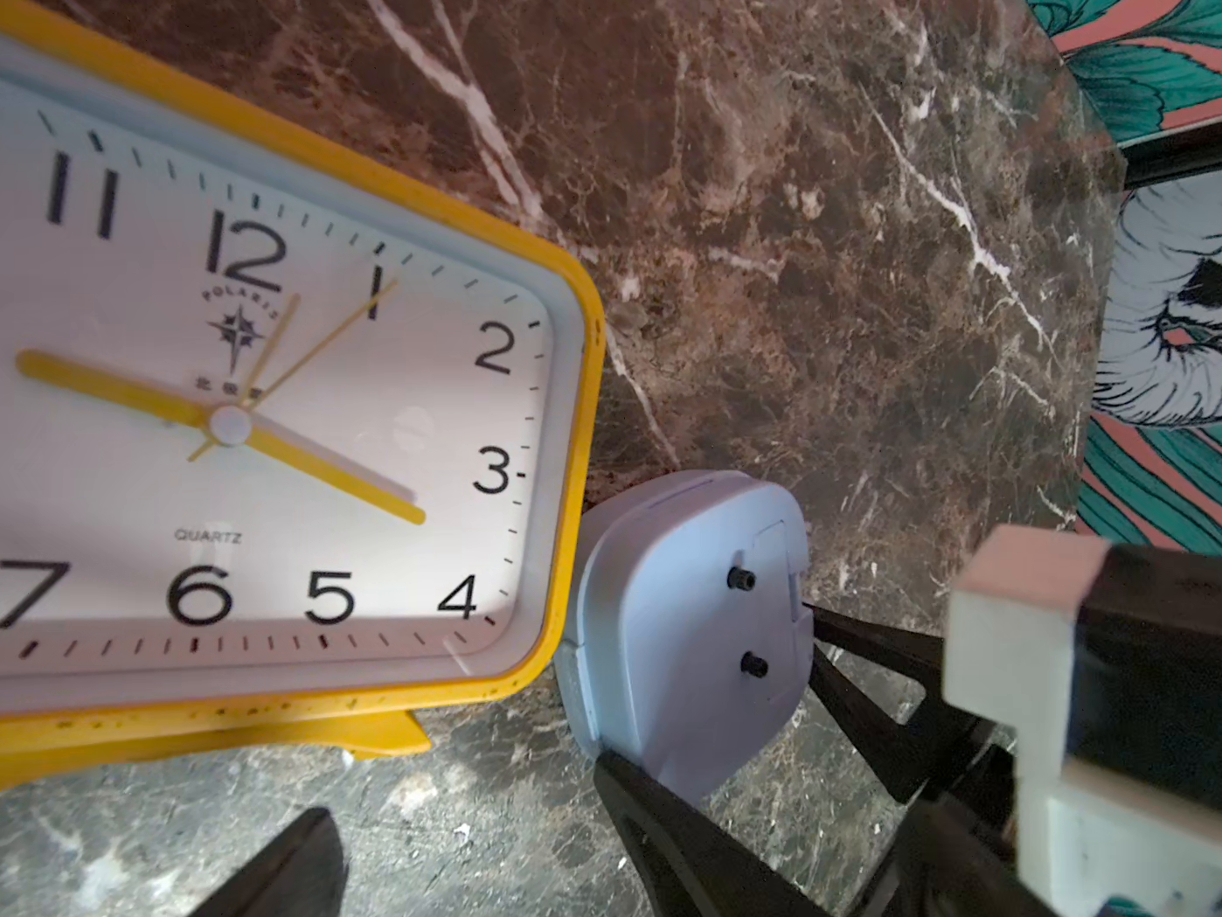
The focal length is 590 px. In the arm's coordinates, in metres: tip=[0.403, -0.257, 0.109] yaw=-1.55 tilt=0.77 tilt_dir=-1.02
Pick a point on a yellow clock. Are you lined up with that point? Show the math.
Yellow clock: pixel (195, 385)
Going straight down, the gripper lands at: (406, 669)
Offset right in the picture ≈ -0.046 m
Offset up in the picture ≈ 0.069 m
Picture right, in the arm's axes = (cos(yaw), sin(yaw)) = (cos(-1.55), sin(-1.55)) = (0.021, -1.000)
Picture up, in the arm's axes = (-sin(yaw), cos(yaw)) = (1.000, 0.021)
Move = offset right · picture right + offset up · picture up = -0.046 · (0.021, -1.000) + 0.069 · (1.000, 0.021) = (0.068, 0.047) m
Goal = tip + move = (0.403, -0.257) + (0.068, 0.047) = (0.471, -0.210) m
Distance to move = √(0.068² + 0.047²) = 0.083 m
Lined up (within 0.02 m)? 0.083 ≥ 0.02, so no
